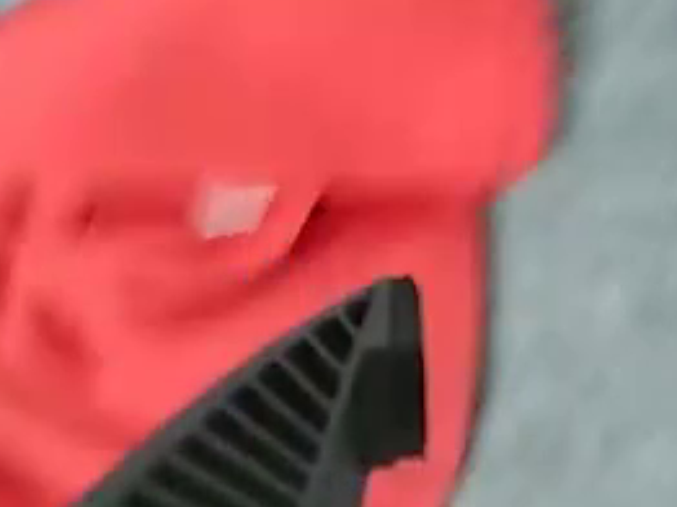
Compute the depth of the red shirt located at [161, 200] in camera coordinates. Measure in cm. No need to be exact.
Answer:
27 centimeters
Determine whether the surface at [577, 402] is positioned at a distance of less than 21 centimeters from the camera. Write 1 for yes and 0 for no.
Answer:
0
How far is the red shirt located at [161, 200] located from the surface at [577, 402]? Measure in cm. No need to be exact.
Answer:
12 centimeters
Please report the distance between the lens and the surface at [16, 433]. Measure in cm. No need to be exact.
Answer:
28 centimeters
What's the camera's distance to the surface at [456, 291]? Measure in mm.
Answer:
301 millimeters
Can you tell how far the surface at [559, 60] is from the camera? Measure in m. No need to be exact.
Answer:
0.31 meters
